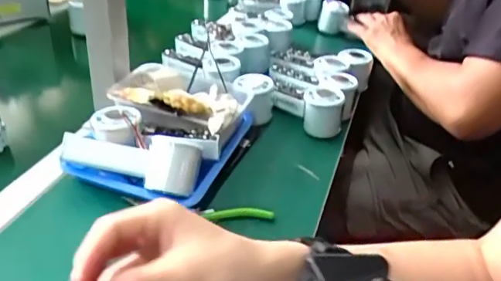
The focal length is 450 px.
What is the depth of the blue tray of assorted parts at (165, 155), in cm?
56.9
